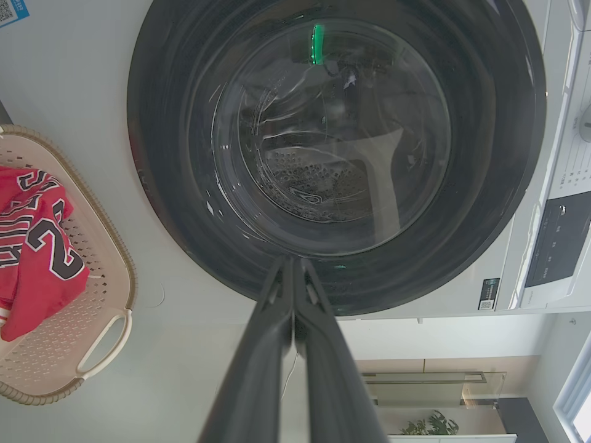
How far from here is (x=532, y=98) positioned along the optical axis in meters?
0.254

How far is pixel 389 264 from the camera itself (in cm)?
37.7

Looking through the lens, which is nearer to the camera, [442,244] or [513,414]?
[442,244]

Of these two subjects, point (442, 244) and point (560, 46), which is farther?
point (442, 244)

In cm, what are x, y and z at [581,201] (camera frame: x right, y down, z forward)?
(31.7, -2.2, 32.2)

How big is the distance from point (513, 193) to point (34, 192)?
0.473 metres

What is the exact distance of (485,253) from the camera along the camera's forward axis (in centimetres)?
35.9

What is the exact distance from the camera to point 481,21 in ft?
0.781

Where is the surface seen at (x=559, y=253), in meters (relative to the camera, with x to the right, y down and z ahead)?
(0.322, 0.040, 0.358)

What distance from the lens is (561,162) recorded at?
30.0 cm

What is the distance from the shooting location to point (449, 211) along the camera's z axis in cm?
33.9

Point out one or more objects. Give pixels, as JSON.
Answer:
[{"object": "door", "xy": [334, 147]}]

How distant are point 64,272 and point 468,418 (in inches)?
147.28

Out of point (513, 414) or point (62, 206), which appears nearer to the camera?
point (62, 206)

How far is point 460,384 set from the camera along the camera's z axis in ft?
9.506

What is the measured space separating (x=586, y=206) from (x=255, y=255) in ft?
1.290

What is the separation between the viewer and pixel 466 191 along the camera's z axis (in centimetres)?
31.9

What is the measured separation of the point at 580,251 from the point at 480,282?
12.4 cm
